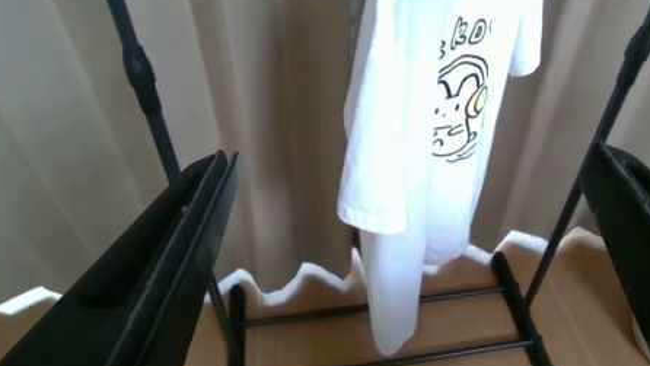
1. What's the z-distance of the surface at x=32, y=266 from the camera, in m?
I'd estimate 1.263 meters.
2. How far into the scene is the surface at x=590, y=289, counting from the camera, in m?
It's roughly 1.313 meters from the lens.
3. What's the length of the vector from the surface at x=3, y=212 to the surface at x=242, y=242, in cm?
Looks like 51.5 centimeters.
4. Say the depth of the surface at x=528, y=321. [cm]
Estimated at 121.6 centimeters.
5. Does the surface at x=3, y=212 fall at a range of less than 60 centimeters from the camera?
no
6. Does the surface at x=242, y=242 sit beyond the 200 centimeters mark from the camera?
no
